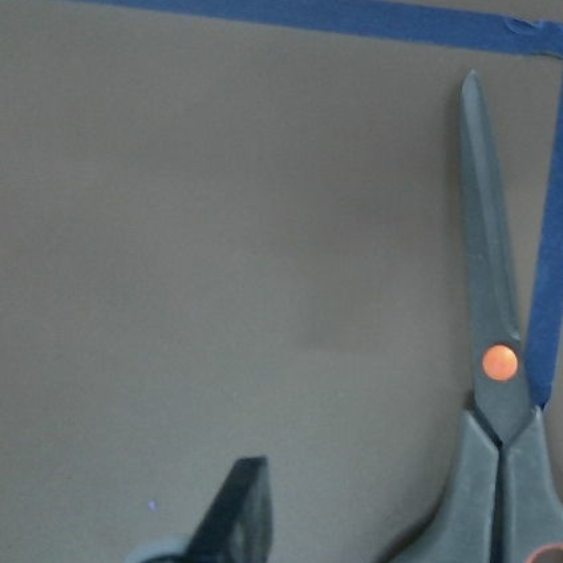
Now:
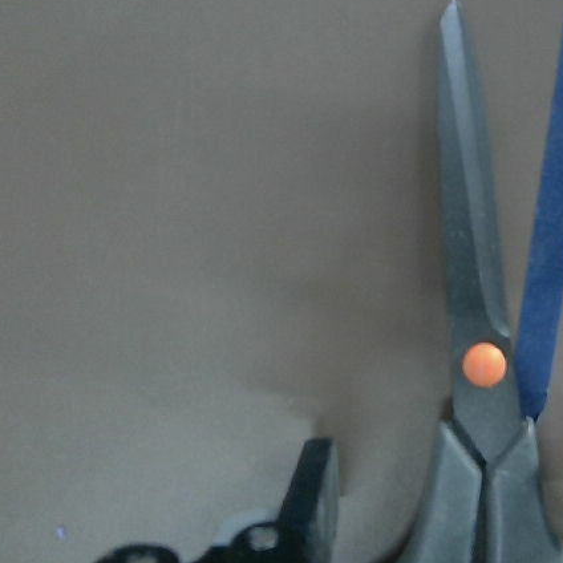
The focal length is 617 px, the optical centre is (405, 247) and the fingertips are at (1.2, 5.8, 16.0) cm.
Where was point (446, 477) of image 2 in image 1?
[469, 455]
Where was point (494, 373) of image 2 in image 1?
[508, 370]
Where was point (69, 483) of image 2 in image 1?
[160, 464]
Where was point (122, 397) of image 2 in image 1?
[203, 392]
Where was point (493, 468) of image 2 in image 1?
[508, 447]
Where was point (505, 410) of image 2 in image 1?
[517, 400]
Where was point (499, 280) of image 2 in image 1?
[511, 294]
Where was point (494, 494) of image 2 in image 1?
[509, 469]
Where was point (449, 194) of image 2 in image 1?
[470, 225]
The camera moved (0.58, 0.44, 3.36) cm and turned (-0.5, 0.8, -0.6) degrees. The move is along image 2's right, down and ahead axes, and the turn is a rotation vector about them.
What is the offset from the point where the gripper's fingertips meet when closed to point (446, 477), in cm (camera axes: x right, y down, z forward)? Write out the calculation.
Match in image 1: (469, 455)
Lens distortion: small
Without the rotation = (469, 455) rotated by (0.5, -0.8, 0.6) degrees = (458, 449)
Shift in y = 449 − 477 = -28 px
Pixels from centre = 449 − 247 = 202 px
Depth = (focal length × move down − pixels from centre × move ahead) / shift = (617 × 0.44 − 202 × 3.36) / (-28) = (271.48 − 678.72) / (-28) = -407.24 / (-28) = 14.5 cm
Right of the camera = (x − centre x) × depth / focal length = (446 − 405) × 14.5 / 617 = 1.0 cm
Down from the camera = (y − centre y) × depth / focal length = (477 − 247) × 14.5 / 617 = 5.4 cm
Offset = (right, down, depth) − fingertips = (1.0, 5.4, 14.5) − (1.2, 5.8, 16.0) = (-0.2, -0.4, -1.5) cm
If I closed now, would that point be between the fingertips? yes
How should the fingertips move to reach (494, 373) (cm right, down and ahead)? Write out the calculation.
Match in image 1: (508, 370)
Lens distortion: small
Without the rotation = (508, 370) rotated by (0.5, -0.8, 0.6) degrees = (498, 365)
Shift in y = 365 − 373 = -8 px, too small to triangulate
Depth by eye ≈ 14.3 cm
Right of the camera = (x − centre x) × depth / focal length = (494 − 405) × 14.3 / 617 = 2.1 cm
Down from the camera = (y − centre y) × depth / focal length = (373 − 247) × 14.3 / 617 = 2.9 cm
Offset = (right, down, depth) − fingertips = (2.1, 2.9, 14.3) − (1.2, 5.8, 16.0) = (0.9, -2.9, -1.7) cm
If I closed now, would that point be between the fingertips? no
